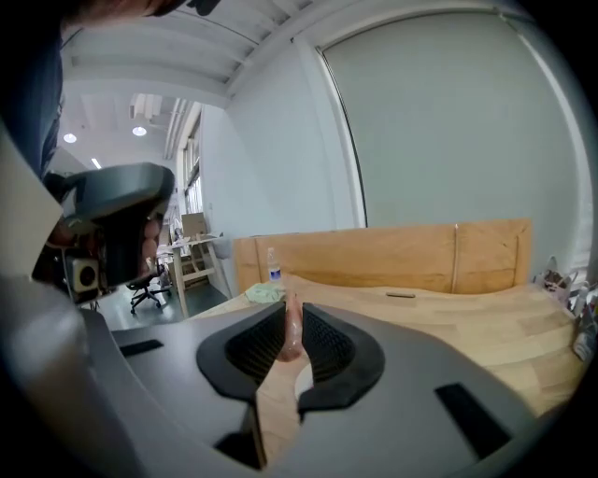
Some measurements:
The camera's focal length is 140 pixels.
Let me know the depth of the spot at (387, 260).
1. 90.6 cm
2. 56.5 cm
2
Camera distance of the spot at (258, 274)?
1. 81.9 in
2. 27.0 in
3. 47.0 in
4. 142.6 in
3
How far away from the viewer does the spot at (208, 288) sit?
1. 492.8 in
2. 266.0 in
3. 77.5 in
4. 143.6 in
3
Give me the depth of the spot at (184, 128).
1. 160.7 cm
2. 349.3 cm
2
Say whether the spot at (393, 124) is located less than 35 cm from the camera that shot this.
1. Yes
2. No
2
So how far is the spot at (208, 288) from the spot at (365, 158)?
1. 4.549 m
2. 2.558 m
2
